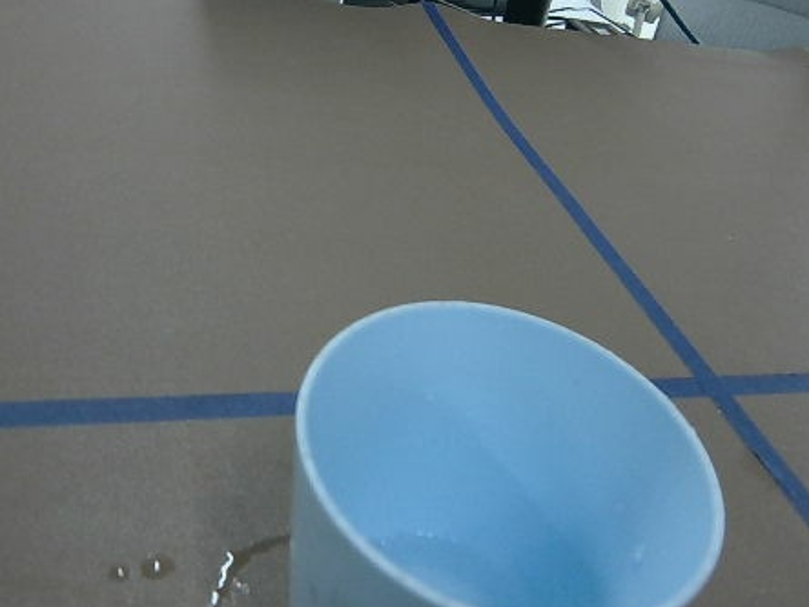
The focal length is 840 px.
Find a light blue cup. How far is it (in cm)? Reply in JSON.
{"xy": [509, 516], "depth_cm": 19.5}
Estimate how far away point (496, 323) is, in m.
0.18
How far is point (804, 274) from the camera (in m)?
0.40
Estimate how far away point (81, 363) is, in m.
0.26
